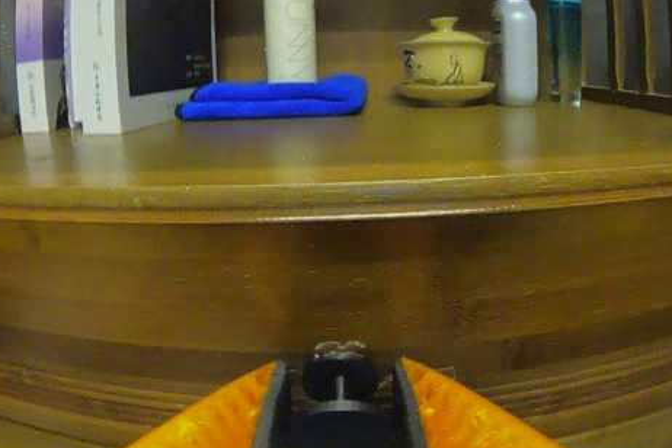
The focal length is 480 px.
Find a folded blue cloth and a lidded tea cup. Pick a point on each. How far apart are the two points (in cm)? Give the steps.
Folded blue cloth: pixel (274, 96), depth: about 34.9 cm
Lidded tea cup: pixel (447, 58), depth: about 36.4 cm
Gap across the image: about 14.0 cm
Depth gap = 36.4 - 34.9 = 1.5 cm
Distance = sqrt(gap across the image^2 + depth gap^2) = sqrt(14.0^2 + 1.5^2) = 14.1 cm
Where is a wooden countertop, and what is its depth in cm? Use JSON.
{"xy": [530, 163], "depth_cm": 16.8}
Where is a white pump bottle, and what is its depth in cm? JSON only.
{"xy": [290, 10], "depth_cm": 37.1}
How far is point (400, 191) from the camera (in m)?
0.15
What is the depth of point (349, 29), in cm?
48.3
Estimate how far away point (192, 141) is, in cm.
25.0
